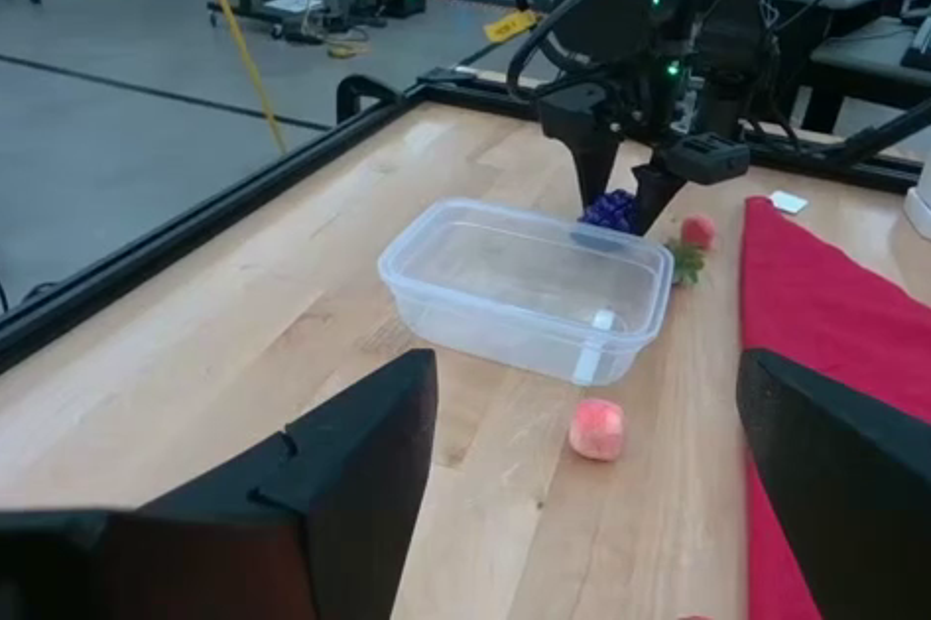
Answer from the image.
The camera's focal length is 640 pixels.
Where does the small pinkish fruit sit laterally compared with the fingertips?

2.2 cm right.

If the end effector travels 7 cm straight along where it's pointed, does it stop short of the small pinkish fruit? True or false?

True.

